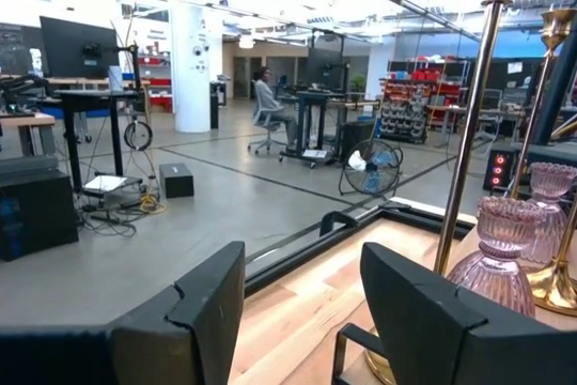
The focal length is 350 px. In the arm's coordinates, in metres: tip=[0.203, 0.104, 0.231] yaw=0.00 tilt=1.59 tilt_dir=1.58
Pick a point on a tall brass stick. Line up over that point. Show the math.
Tall brass stick: at (492, 16)
Spot straight below the gripper: below the picture
Error right in the picture ≈ 0.077 m
Error up in the picture ≈ 0.058 m
Picture right, in the arm's axes = (cos(yaw), sin(yaw)) = (cos(0.00), sin(0.00)) = (1.000, 0.000)
Picture up, in the arm's axes = (-sin(yaw), cos(yaw)) = (0.000, 1.000)
Move = error right × picture right + error up × picture up = 0.077 × (1.000, 0.000) + 0.058 × (0.000, 1.000) = (0.077, 0.058) m
New position = tip + move = (0.203, 0.104) + (0.077, 0.058) = (0.280, 0.162) m
Length of the move = √(0.077² + 0.058²) = 0.096 m
Lined up already (within 0.02 m)? 0.096 ≥ 0.02, so no
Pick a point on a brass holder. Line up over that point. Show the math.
Brass holder: at (559, 17)
Spot straight below the gripper: below the picture
Error right in the picture ≈ 0.268 m
Error up in the picture ≈ 0.280 m
Picture right, in the arm's axes = (cos(yaw), sin(yaw)) = (cos(0.00), sin(0.00)) = (1.000, 0.000)
Picture up, in the arm's axes = (-sin(yaw), cos(yaw)) = (0.000, 1.000)
Move = error right × picture right + error up × picture up = 0.268 × (1.000, 0.000) + 0.280 × (0.000, 1.000) = (0.268, 0.280) m
New position = tip + move = (0.203, 0.104) + (0.268, 0.280) = (0.471, 0.384) m
Length of the move = √(0.268² + 0.280²) = 0.388 m
Lined up already (within 0.02 m)? 0.388 ≥ 0.02, so no
